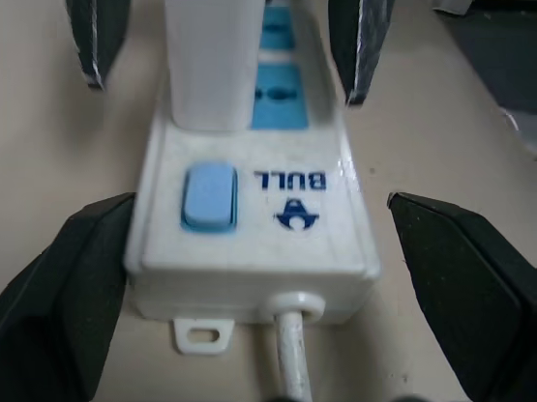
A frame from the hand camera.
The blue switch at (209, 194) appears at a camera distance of 8.9 cm.
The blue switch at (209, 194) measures 1.2 cm across.
